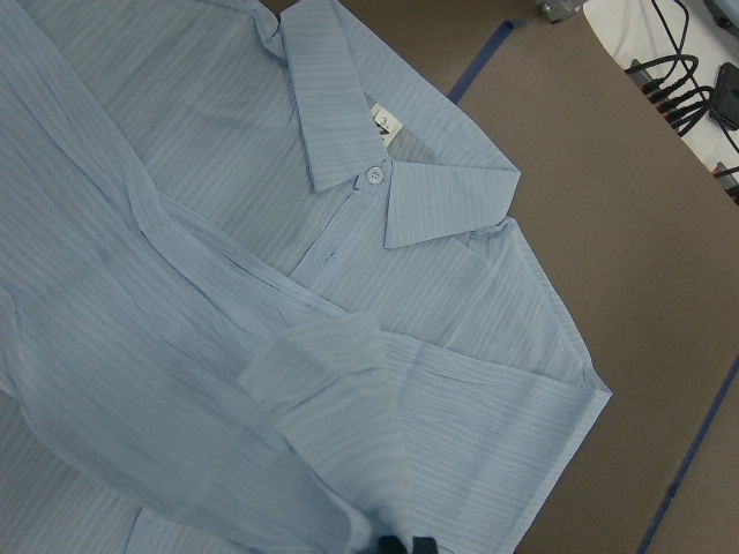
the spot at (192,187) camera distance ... 341 mm.
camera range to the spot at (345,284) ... 380 mm.
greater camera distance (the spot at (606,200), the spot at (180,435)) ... The spot at (606,200).
